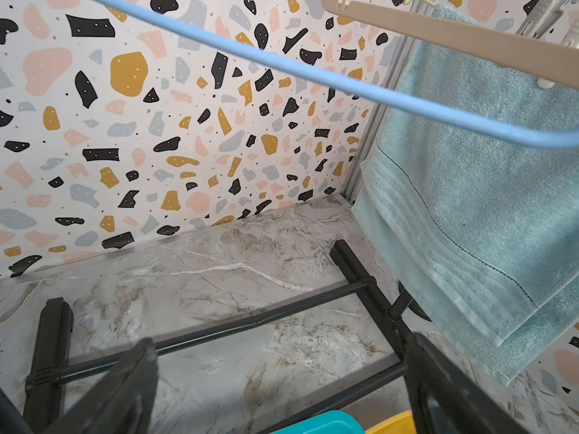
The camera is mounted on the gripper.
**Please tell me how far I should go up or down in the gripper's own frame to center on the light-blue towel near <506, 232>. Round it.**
9 cm down

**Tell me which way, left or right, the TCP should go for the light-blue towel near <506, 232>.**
right

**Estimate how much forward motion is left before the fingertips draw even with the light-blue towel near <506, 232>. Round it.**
about 18 cm

